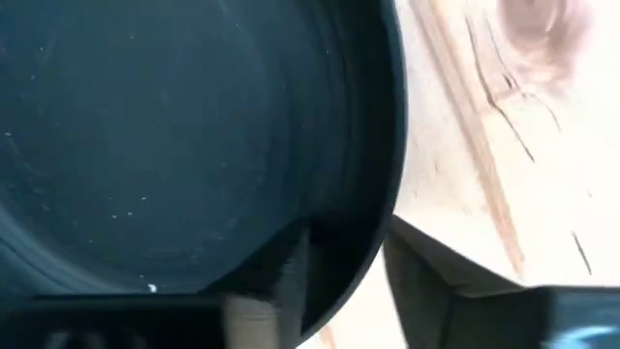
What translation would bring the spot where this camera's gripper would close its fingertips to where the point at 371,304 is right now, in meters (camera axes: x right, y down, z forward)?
(0.012, 0.034, 0.018)

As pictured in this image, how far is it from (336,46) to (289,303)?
0.250ft

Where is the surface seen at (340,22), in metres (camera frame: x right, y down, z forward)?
(0.007, -0.046, 0.095)

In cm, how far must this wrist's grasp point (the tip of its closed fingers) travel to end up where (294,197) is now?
2.3

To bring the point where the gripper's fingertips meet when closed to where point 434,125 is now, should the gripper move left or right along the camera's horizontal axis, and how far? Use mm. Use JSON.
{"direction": "right", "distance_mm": 27}

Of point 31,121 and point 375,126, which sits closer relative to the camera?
point 375,126

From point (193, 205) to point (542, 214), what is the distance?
0.126 m

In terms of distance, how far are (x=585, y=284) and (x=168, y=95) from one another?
0.531 ft

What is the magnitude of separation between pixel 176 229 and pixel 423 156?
10.1 cm

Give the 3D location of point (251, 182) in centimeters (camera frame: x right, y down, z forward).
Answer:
(-2.5, 0.3, 11.9)

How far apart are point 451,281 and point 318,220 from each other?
0.058 m

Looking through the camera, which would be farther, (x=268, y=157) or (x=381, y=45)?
(x=268, y=157)

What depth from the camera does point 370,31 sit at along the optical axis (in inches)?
3.56

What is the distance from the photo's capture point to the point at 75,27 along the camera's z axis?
0.110 m

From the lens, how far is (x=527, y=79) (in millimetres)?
90

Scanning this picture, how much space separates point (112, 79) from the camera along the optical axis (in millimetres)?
115

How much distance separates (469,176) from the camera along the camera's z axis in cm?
10.3

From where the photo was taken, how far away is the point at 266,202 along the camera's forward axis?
0.120m

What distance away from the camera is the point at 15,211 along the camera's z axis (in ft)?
0.432

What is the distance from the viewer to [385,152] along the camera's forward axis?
0.098 metres

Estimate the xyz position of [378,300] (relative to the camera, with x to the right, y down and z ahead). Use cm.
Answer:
(2.5, 5.0, 12.6)

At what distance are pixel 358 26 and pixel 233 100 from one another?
0.160ft

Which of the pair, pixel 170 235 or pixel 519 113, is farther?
pixel 170 235

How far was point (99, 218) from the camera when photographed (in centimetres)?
13.3

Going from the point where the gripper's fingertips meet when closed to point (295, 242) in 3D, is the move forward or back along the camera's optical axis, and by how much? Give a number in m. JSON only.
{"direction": "back", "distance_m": 0.028}
